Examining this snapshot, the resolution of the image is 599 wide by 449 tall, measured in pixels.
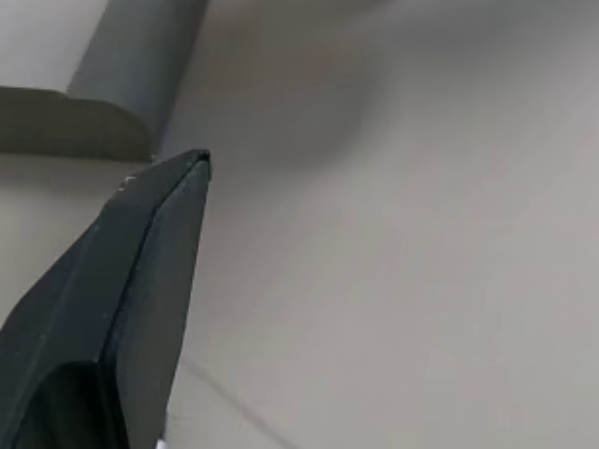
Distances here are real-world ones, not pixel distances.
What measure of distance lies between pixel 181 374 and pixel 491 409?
7.8 cm

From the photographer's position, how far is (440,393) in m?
0.195

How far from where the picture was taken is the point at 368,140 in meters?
0.241

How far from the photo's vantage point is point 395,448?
7.42 inches

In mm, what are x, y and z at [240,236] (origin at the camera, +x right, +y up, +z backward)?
(-17, -3, -225)

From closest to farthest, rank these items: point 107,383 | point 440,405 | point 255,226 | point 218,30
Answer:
point 107,383, point 440,405, point 255,226, point 218,30

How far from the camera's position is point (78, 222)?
0.755 ft

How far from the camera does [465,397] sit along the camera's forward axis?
19.4cm

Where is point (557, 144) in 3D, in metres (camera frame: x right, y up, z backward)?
(0.081, 0.025, -0.236)

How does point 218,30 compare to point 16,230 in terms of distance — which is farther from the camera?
point 218,30

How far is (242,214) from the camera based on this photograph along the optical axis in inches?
9.01

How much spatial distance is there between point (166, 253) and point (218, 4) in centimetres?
19.9

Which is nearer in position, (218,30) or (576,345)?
(576,345)

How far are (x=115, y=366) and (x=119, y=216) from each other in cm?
2.5

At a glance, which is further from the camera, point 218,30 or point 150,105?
point 218,30

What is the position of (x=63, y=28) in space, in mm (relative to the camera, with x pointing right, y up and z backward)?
(-85, 71, -278)

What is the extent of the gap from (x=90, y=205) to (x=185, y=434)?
0.253 feet

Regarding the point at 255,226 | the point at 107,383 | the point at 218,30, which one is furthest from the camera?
the point at 218,30

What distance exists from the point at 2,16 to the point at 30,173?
0.078 metres

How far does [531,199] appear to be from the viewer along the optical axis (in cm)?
22.5

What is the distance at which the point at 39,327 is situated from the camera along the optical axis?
0.281 ft

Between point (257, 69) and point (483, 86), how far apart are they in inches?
3.03

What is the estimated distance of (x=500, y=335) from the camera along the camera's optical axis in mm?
202
